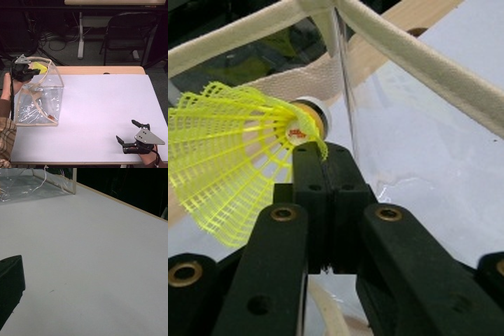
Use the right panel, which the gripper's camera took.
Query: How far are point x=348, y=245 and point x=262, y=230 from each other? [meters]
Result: 0.029 meters.
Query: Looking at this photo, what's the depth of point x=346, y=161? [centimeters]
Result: 11.1 centimeters.
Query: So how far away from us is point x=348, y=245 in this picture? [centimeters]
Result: 8.7 centimeters.
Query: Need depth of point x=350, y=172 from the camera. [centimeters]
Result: 9.8 centimeters.
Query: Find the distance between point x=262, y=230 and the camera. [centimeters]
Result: 6.8 centimeters.
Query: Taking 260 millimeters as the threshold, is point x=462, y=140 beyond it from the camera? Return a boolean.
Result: True
